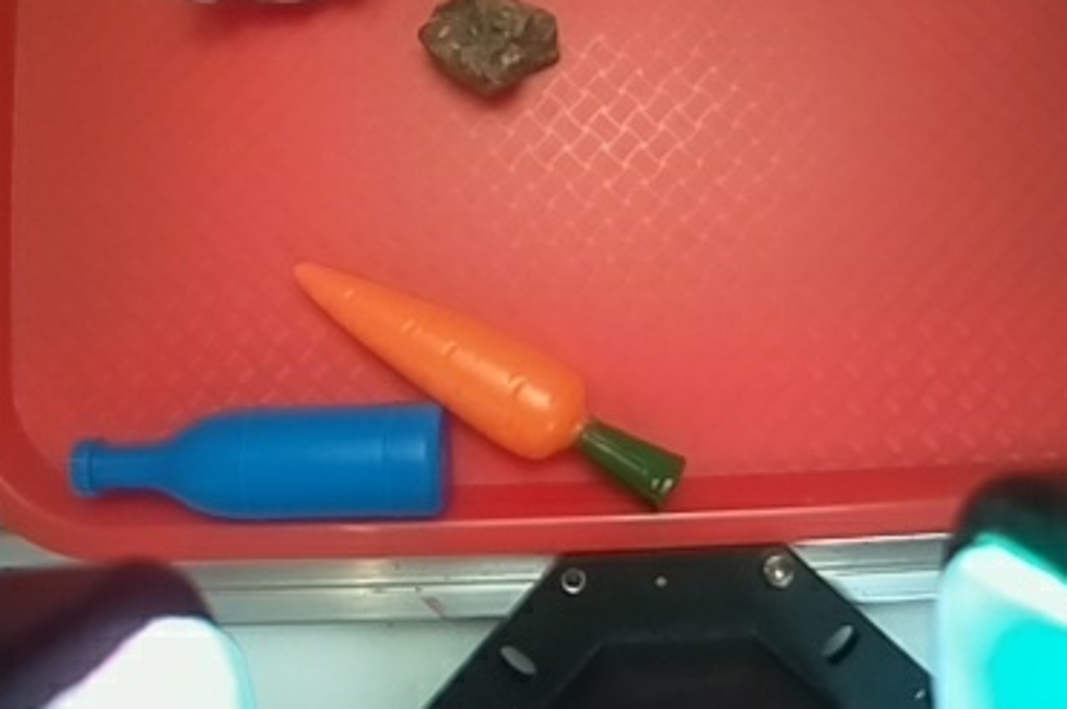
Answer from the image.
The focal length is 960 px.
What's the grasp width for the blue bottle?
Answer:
approx. 28 millimetres
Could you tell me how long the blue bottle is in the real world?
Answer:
approx. 103 millimetres
